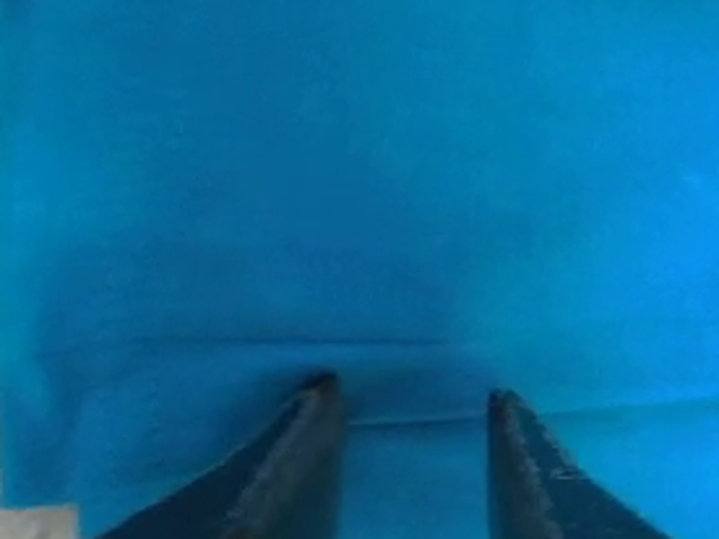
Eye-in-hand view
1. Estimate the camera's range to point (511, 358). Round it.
16 cm or so.
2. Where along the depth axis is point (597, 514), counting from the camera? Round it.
9 cm.
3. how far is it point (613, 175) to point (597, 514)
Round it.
Just about 7 cm.
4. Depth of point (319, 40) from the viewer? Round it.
Its depth is about 14 cm.
